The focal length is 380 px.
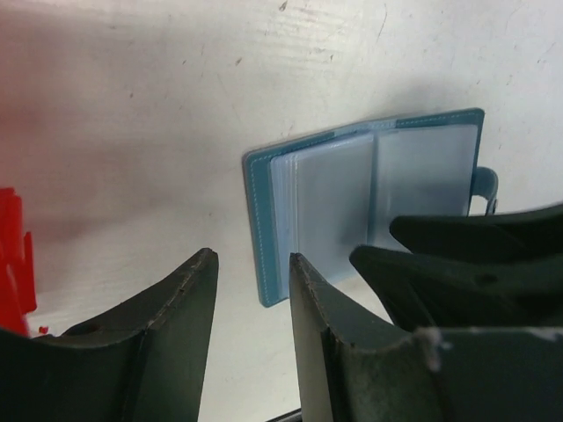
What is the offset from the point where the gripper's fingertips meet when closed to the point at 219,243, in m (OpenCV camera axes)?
(-0.023, -0.001, 0.064)

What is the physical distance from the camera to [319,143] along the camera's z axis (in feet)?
0.725

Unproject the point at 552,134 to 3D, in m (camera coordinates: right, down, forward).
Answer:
(0.248, -0.071, 0.358)

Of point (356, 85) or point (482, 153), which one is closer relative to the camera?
point (356, 85)

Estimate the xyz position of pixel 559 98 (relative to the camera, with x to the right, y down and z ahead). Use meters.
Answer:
(0.244, -0.098, 0.342)

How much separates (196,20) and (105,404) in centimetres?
15.6

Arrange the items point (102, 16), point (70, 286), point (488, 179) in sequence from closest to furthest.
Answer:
point (102, 16), point (70, 286), point (488, 179)

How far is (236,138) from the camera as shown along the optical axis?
7.64 inches

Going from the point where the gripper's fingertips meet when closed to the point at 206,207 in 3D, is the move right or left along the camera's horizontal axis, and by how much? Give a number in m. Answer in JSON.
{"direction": "left", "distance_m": 0.028}

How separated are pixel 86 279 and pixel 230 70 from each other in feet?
0.400

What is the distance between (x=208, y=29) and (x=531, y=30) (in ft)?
0.827

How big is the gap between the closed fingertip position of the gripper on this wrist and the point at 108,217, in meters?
0.076

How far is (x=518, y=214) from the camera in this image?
20.6cm

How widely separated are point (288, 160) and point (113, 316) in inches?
5.82

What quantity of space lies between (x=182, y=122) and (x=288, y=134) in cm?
6.0

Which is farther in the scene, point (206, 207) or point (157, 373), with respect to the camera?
point (206, 207)

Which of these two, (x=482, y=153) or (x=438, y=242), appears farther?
(x=482, y=153)

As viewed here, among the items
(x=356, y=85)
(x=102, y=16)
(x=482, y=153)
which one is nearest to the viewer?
(x=102, y=16)

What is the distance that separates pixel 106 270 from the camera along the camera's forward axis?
0.184m

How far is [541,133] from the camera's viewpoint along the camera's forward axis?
0.348 m

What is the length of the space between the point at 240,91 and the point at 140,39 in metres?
0.051

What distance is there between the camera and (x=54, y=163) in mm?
155

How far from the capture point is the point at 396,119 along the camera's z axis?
0.244 metres

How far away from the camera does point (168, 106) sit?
0.560 feet

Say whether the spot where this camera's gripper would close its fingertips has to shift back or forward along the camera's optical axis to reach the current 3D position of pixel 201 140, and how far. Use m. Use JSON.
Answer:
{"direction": "forward", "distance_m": 0.036}

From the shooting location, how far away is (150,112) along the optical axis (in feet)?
0.549

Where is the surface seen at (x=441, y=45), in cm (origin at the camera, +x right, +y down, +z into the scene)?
(10.0, -10.4, 24.4)
